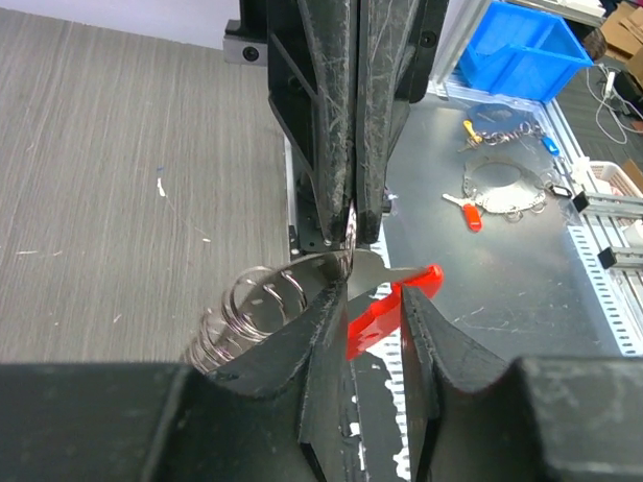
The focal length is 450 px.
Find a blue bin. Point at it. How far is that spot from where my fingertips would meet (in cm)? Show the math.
Where the fingertips would meet: at (371, 288), depth: about 14.9 cm
Blue bin: at (524, 56), depth: about 82.9 cm
Forward = object depth - fingertip depth = 82.9 - 14.9 = 68.0 cm
Right of the fingertips: about 27.2 cm
Down from the fingertips: about -34.6 cm
Total distance = sqrt(forward^2 + right^2 + down^2) = sqrt(68.0^2 + 27.2^2 + (-34.6)^2) = 81.0 cm
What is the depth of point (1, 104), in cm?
52.6
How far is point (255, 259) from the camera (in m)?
0.528
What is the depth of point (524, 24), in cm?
91.7
